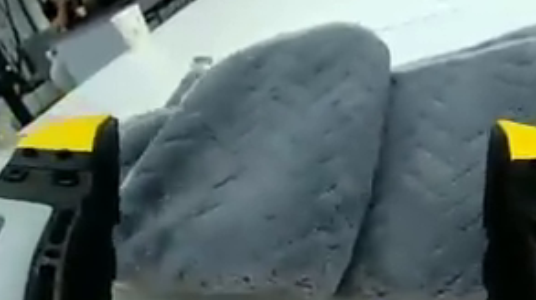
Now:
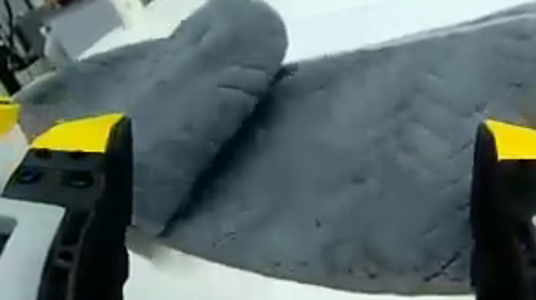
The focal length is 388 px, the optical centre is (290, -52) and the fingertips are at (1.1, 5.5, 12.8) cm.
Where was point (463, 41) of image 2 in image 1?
[464, 67]
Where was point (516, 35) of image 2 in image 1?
[517, 60]
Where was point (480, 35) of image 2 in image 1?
[481, 61]
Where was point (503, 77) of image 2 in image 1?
[504, 102]
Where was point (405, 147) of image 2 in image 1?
[410, 170]
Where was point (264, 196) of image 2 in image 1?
[271, 218]
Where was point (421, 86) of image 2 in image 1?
[426, 112]
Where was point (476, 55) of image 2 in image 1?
[477, 81]
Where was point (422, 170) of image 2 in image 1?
[427, 192]
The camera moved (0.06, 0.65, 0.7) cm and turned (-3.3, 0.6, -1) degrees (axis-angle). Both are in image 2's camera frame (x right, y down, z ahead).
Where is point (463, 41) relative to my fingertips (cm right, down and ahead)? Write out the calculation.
Match in image 1: (464, 67)
Lens distortion: too large to triangulate
Depth by eye: about 22.2 cm
Right of the camera: about 10.9 cm
Down from the camera: about 5.8 cm
From the fingertips = (right, down, depth) - fingertips = (10.9, 5.8, 22.2) - (1.1, 5.5, 12.8) = (9.8, 0.3, 9.4) cm
Between the fingers? no
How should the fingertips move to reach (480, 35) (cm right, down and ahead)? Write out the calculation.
Match in image 1: (481, 61)
Lens distortion: too large to triangulate
Depth by eye: about 21.6 cm
Right of the camera: about 11.8 cm
Down from the camera: about 5.4 cm
From the fingertips = (right, down, depth) - fingertips = (11.8, 5.4, 21.6) - (1.1, 5.5, 12.8) = (10.7, -0.1, 8.8) cm
Between the fingers? no
